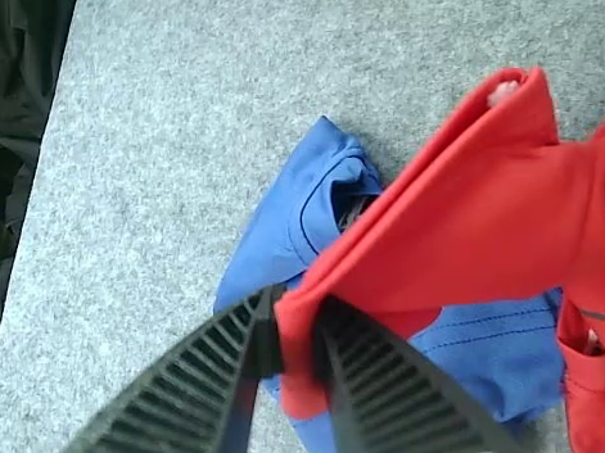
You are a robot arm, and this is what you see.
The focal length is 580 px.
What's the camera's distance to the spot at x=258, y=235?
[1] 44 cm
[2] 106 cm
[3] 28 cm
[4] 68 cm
3
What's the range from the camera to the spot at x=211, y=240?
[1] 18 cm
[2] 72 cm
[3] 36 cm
3
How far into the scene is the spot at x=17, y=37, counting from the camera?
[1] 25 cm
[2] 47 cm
2
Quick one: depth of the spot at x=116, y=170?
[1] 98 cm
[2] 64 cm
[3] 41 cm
3
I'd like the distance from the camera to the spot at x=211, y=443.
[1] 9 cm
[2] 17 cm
1
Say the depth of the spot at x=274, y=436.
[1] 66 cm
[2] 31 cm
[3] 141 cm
2
